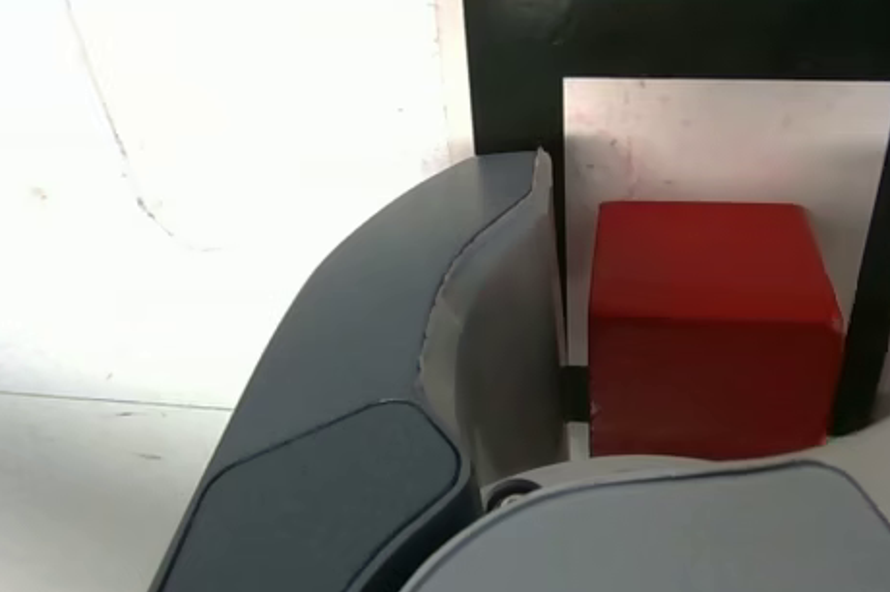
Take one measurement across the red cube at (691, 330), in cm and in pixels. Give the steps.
Actual span ~ 4.0 cm
Edges: (588, 329), (842, 333)
Apparent span = sqrt((842 - 588)**2 + (333 - 329)**2) = 254 px
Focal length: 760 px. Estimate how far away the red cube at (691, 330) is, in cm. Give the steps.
Depth = focal length * actual span / apparent span = 760 * 4.0 / 254 = 12.0 cm
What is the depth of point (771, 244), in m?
0.135
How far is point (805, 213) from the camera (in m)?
0.146
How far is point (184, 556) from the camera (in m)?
0.064
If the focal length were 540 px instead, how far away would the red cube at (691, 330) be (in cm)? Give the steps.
Depth = focal length * actual span / apparent span = 540 * 4.0 / 254 = 8.5 cm
